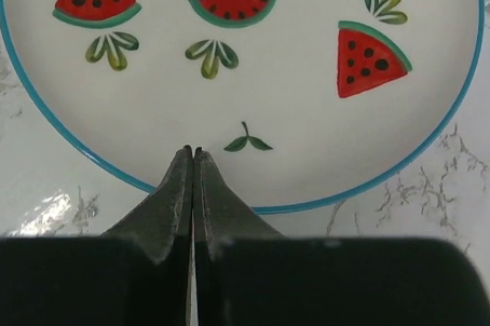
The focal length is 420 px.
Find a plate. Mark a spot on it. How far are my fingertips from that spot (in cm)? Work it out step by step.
Where the fingertips would meet: pixel (194, 162), depth ≈ 14.9 cm
Plate: pixel (268, 5), depth ≈ 18.8 cm
Ahead = object depth − fingertip depth = 18.8 − 14.9 = 3.9 cm
Right of the fingertips ≈ 3.2 cm
Down from the fingertips ≈ -6.4 cm
Distance = √(ahead² + right² + down²) = √(3.9² + 3.2² + (-6.4)²) = 8.1 cm
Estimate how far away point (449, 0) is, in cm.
18.9
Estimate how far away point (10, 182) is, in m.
0.167
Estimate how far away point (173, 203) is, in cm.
9.7
